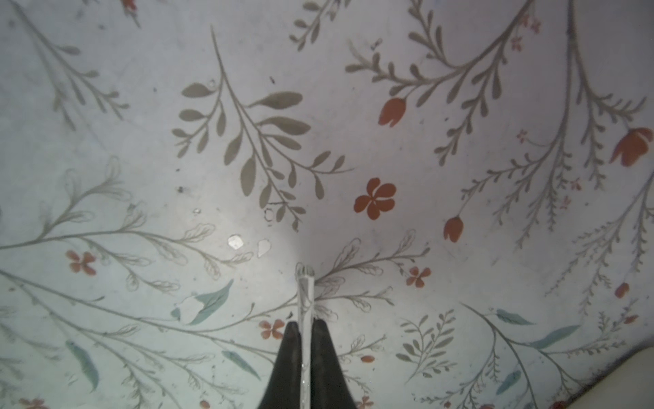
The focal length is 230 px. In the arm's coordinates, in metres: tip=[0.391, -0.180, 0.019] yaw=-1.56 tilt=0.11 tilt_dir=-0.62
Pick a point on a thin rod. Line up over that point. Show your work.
Thin rod: pixel (305, 294)
Where the gripper would land: (303, 301)
Offset right in the picture ~ 0.001 m
Offset up in the picture ~ 0.004 m
Picture right, in the arm's axes = (cos(yaw), sin(yaw)) = (cos(-1.56), sin(-1.56)) = (0.011, -1.000)
Picture up, in the arm's axes = (-sin(yaw), cos(yaw)) = (1.000, 0.011)
Move = offset right * picture right + offset up * picture up = 0.001 * (0.011, -1.000) + 0.004 * (1.000, 0.011) = (0.004, -0.001) m
Goal = tip + move = (0.391, -0.180) + (0.004, -0.001) = (0.395, -0.181) m
Distance to move = sqrt(0.004**2 + (-0.001)**2) = 0.004 m
Already lined up (within 0.02 m)? 0.004 < 0.02, so yes
